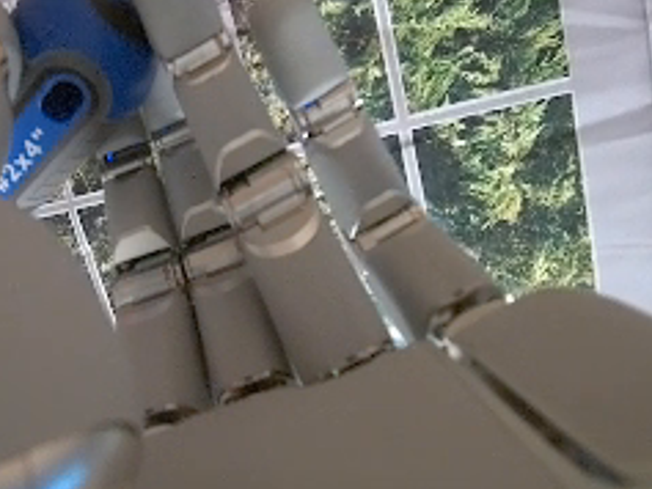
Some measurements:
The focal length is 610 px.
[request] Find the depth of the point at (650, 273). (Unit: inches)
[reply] 21.3 inches.
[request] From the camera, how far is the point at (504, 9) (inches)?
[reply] 19.5 inches.
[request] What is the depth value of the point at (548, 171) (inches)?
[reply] 20.8 inches.
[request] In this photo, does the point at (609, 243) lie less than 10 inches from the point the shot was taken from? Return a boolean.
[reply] False
